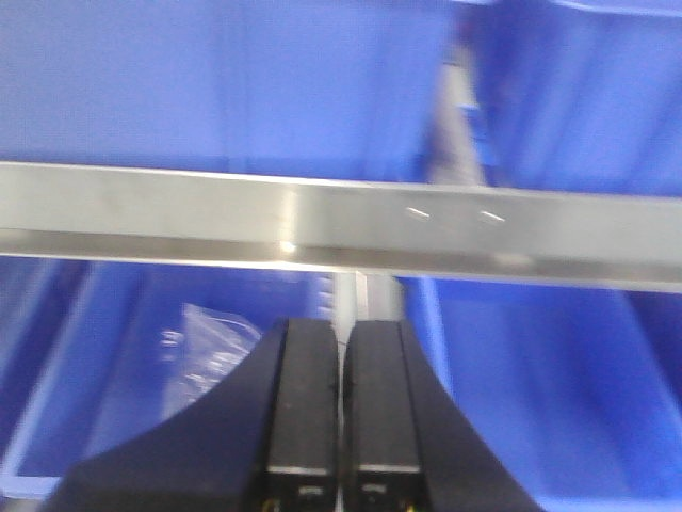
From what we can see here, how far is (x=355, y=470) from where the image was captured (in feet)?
0.24

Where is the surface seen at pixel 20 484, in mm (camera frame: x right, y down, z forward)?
(-360, 296, 617)

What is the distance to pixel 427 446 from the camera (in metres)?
0.08

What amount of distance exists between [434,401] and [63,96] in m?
0.33

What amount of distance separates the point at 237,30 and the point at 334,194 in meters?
0.13

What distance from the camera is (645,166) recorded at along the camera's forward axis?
0.40 meters

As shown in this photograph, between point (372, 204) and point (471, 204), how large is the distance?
7.3 cm

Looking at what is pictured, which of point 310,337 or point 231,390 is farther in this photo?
point 310,337

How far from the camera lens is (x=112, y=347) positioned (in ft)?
2.58

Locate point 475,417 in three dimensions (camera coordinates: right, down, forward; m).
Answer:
(0.239, 0.301, 0.858)

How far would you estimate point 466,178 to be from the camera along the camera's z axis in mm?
382

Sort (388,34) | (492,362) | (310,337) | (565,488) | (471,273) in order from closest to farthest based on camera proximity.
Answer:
(310,337) → (388,34) → (471,273) → (565,488) → (492,362)

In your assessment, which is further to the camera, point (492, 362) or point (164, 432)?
point (492, 362)

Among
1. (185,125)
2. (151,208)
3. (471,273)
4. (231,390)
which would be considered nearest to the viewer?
(231,390)

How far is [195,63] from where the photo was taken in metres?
0.32

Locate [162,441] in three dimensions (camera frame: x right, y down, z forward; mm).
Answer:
(-22, 27, 70)

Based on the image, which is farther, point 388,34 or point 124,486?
point 388,34

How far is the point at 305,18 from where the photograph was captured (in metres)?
0.30

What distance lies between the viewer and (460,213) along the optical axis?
0.40 meters

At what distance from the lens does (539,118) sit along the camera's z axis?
401 millimetres

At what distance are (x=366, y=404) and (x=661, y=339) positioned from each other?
1.06m

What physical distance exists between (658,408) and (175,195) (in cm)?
75.1

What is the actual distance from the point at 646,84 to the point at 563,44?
76 mm
